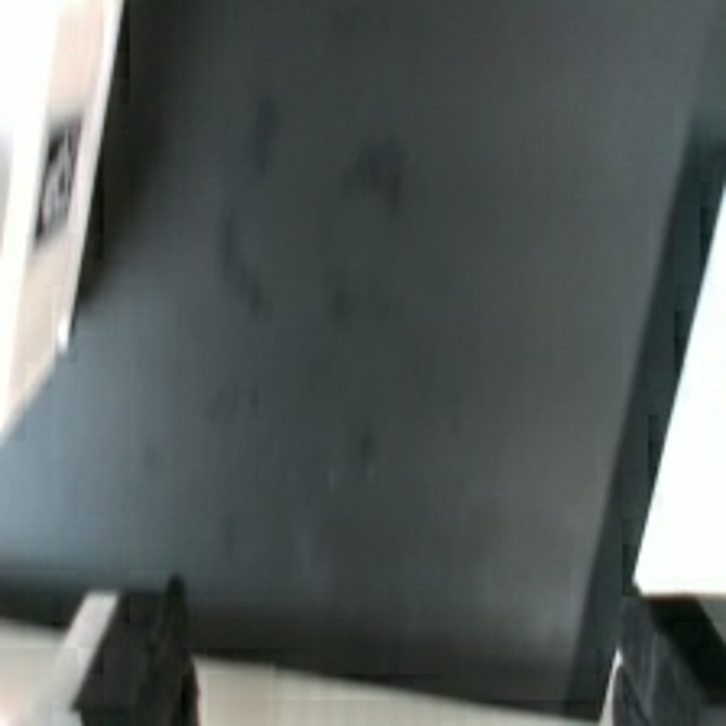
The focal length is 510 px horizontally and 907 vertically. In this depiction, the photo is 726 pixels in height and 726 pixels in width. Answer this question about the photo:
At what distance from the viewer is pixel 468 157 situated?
0.182 meters

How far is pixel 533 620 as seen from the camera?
0.742 feet

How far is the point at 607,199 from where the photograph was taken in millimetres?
188

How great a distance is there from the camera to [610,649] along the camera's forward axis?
0.761 feet

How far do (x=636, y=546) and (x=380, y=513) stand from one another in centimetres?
11.1

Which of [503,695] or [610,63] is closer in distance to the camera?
[610,63]

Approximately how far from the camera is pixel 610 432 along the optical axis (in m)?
0.209

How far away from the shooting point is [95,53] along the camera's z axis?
15.6cm

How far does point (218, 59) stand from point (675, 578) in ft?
0.724

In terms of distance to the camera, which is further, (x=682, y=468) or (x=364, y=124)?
(x=682, y=468)

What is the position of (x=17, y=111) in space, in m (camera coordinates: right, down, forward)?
(-0.118, -0.046, 0.172)

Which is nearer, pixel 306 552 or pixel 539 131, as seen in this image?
pixel 539 131

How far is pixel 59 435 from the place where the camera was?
198 mm

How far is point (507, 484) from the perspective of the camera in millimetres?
211

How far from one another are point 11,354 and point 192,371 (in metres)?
0.060

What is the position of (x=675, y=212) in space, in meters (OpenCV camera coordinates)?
(0.114, -0.030, 0.190)

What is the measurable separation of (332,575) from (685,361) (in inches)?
5.91

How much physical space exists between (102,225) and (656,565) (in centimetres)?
23.5

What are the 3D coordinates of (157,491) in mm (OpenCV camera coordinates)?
(-84, 30, 205)

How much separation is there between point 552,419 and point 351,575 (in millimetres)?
90

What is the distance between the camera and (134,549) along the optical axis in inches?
8.27
